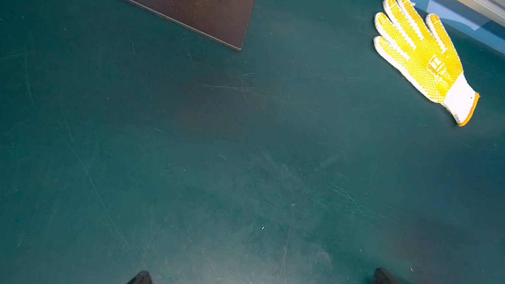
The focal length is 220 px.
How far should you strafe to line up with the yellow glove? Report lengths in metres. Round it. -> right: 0.25 metres
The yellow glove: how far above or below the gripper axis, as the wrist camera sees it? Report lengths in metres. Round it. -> up: 0.05 metres
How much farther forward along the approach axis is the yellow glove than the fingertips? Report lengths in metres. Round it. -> 0.31 metres
